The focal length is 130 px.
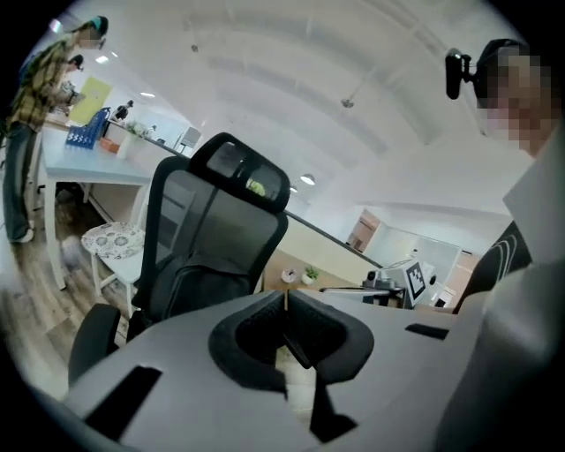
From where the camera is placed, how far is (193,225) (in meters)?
0.408

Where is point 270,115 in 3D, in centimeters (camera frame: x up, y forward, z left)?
(333.6, 336.5, 39.1)

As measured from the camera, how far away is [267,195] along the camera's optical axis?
496 millimetres

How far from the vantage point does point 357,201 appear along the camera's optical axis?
3.405 meters

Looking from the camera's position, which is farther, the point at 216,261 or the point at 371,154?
the point at 371,154

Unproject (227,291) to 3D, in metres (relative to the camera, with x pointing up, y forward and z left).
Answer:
(-0.163, 0.291, 0.137)

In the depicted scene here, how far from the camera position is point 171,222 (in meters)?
0.356

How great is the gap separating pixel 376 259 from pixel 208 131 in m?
7.348

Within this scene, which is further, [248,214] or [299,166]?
[299,166]

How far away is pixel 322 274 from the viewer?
3.171 feet

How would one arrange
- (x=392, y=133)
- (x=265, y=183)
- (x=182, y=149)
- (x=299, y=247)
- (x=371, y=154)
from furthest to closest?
(x=182, y=149) → (x=371, y=154) → (x=392, y=133) → (x=299, y=247) → (x=265, y=183)

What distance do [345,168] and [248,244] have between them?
4.586 meters

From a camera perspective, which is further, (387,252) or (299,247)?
(387,252)

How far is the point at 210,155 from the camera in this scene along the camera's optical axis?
0.343 m

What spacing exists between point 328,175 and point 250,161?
15.339ft

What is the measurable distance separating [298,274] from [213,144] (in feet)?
2.398

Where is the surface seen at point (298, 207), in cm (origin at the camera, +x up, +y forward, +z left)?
(67.2, 519.8, -60.5)

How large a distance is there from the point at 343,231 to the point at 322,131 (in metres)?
2.971

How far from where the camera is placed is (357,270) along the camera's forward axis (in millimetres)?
1103

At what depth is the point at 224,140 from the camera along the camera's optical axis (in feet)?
1.166

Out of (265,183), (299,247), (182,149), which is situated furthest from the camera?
(182,149)

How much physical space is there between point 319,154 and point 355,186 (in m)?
1.651

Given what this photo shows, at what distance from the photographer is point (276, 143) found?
4.119 meters
